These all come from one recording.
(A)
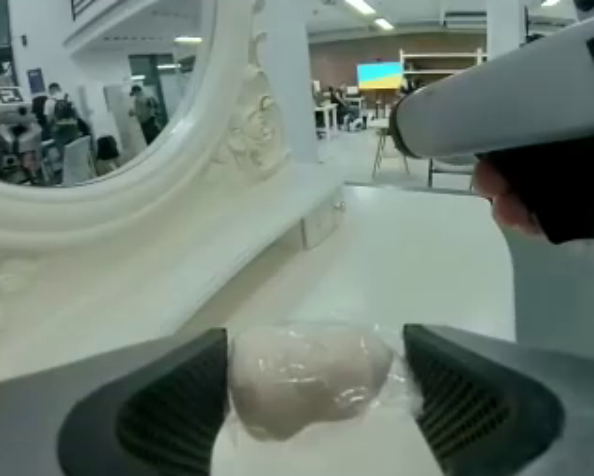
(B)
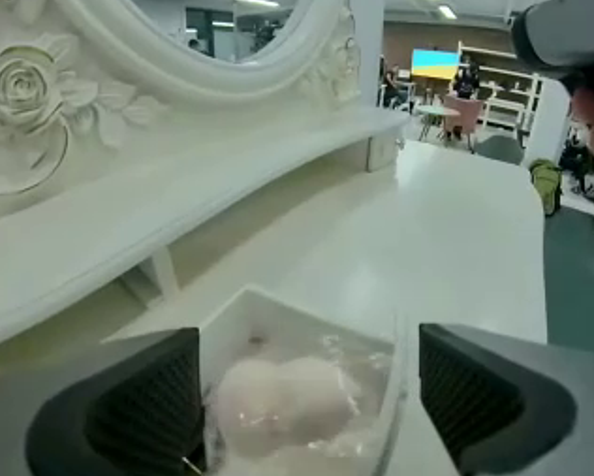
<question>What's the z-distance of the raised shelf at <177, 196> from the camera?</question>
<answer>226 millimetres</answer>
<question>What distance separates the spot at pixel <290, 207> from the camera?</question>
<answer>389 millimetres</answer>
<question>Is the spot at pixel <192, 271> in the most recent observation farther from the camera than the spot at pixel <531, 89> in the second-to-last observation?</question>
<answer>yes</answer>
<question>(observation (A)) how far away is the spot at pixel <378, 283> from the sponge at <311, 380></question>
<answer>314 millimetres</answer>
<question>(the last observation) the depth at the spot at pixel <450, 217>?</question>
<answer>371 millimetres</answer>
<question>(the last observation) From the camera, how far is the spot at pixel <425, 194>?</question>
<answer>428 millimetres</answer>
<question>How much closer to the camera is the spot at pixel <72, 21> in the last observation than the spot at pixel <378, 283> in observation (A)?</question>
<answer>225 millimetres</answer>
